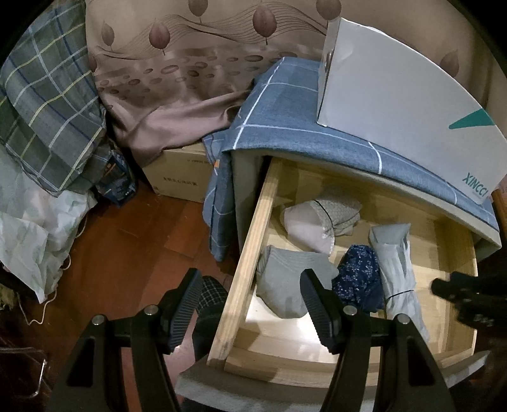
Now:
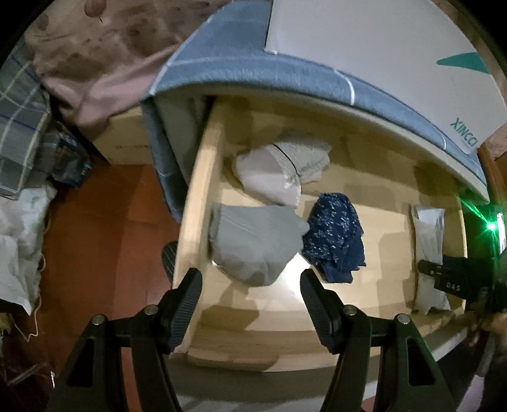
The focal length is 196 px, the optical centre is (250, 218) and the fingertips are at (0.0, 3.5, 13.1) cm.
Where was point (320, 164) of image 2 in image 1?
[352, 219]
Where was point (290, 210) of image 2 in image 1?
[324, 257]
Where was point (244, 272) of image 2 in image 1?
[282, 304]
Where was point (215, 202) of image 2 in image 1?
[264, 244]
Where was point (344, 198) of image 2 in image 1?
[370, 250]
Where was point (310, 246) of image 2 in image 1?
[338, 288]
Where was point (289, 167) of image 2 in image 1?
[326, 220]
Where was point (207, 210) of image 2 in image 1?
[258, 250]
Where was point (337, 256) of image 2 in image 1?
[360, 298]
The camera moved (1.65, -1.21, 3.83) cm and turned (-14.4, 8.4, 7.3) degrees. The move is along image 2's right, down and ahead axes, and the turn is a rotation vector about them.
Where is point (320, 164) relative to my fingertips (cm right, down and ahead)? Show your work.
In image 1: (352, 219)
Lens distortion: too large to triangulate
Depth ≈ 21.1 cm
Right of the camera ≈ 8.1 cm
Down from the camera ≈ -6.4 cm
Offset = (right, down, depth) − fingertips = (8.1, -6.4, 21.1) − (0.0, 3.5, 13.1) = (8.1, -9.9, 8.0) cm
If I closed now, would that point be between the fingertips? no
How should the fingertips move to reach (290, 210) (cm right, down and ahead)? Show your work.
In image 1: (324, 257)
Lens distortion: too large to triangulate
Depth ≈ 19.2 cm
Right of the camera = (x − centre x) × depth ÷ focal length = (290 − 250) × 19.2 ÷ 196 = 3.9 cm
Down from the camera = (y − centre y) × depth ÷ focal length = (210 − 218) × 19.2 ÷ 196 = -0.8 cm
Offset = (right, down, depth) − fingertips = (3.9, -0.8, 19.2) − (0.0, 3.5, 13.1) = (3.9, -4.3, 6.1) cm
If I closed now, would that point be between the fingertips? no
